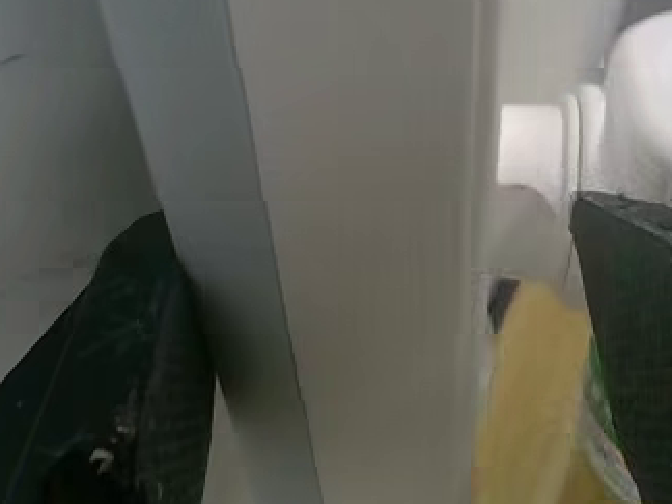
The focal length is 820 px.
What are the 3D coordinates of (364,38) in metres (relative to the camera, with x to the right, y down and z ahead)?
(0.002, -0.016, 0.060)

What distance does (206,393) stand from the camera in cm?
8.7

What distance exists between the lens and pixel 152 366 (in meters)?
0.068

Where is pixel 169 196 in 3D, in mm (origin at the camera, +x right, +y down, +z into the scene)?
(-15, -5, 72)

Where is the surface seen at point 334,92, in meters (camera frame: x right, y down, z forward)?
(0.000, -0.013, 0.063)

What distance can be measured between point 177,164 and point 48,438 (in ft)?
0.078

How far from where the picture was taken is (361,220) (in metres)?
0.071

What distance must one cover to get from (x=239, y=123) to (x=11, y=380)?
2.8 centimetres

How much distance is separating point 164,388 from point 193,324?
1.2 cm

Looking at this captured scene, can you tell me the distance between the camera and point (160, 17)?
2.40 inches

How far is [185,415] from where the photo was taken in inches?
3.09

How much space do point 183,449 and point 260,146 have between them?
0.030m

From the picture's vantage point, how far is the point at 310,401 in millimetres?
88

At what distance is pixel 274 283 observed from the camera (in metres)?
0.076

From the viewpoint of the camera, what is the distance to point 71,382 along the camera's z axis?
0.220 feet

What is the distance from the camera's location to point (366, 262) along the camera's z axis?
0.075 m

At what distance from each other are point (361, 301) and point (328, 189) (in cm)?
1.4

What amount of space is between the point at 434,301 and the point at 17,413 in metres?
0.037

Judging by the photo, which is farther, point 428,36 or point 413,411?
point 413,411
